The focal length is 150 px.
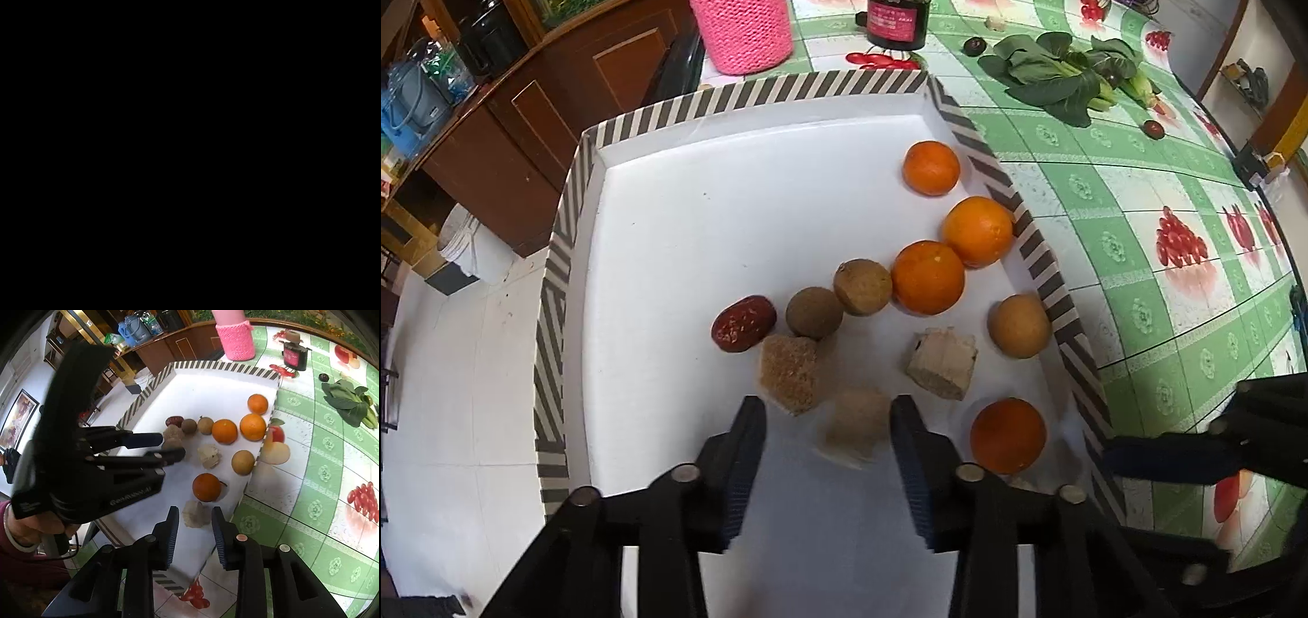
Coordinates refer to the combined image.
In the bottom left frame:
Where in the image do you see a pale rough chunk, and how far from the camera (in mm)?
(194, 517), 150 mm

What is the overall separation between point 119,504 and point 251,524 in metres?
0.131

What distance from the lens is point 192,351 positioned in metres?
0.961

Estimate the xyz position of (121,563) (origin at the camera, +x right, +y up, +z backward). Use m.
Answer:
(-0.041, -0.051, -0.063)

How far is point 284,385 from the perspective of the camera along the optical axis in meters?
0.192

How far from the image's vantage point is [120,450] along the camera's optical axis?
0.790 feet

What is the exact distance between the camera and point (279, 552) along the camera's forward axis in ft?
0.206

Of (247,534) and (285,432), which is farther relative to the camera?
(285,432)

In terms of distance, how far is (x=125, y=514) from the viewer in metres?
0.194

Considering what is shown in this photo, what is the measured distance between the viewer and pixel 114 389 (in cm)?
249.3

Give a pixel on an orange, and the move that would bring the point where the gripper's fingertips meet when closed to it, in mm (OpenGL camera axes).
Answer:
(207, 487), offset (12, 22, -16)

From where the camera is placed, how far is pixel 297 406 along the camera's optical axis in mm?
169

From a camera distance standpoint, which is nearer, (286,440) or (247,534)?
(247,534)

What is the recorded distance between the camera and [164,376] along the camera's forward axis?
25.1cm

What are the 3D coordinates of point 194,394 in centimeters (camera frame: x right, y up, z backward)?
(0.1, 14.0, -23.4)

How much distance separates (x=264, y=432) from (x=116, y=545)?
0.735ft

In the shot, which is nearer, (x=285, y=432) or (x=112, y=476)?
(x=112, y=476)

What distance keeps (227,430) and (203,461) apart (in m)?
0.048

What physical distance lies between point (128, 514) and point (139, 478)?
125mm
